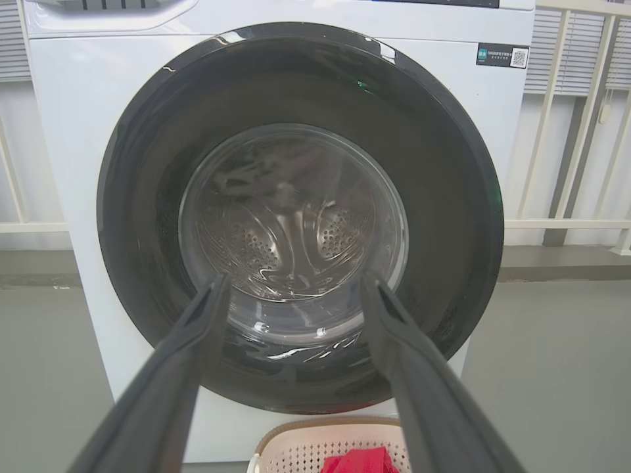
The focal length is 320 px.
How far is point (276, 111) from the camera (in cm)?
36.9
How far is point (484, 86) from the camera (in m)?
0.39
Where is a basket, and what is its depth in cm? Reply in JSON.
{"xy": [296, 447], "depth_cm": 52.0}
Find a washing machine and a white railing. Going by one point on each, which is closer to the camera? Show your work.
Washing machine: pixel (281, 130), depth ≈ 38.9 cm
White railing: pixel (614, 224), depth ≈ 131.8 cm
Compare the depths: 38.9 < 131.8
Answer: washing machine
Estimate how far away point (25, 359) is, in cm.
83.6
